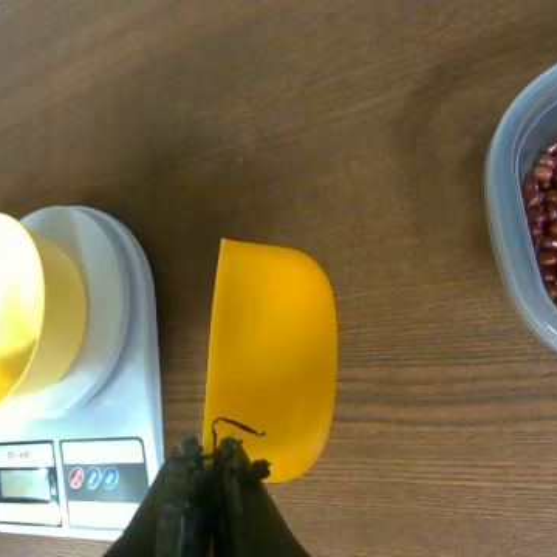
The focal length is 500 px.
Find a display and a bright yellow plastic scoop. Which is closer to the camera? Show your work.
Display: at (23, 485), depth ~ 34.3 cm
Bright yellow plastic scoop: at (274, 324), depth ~ 11.0 cm
Comparison: 11.0 < 34.3
Answer: bright yellow plastic scoop
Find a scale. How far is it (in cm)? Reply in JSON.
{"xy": [71, 440], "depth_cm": 32.4}
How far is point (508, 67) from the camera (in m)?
0.255
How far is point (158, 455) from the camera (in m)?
0.297
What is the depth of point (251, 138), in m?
0.324
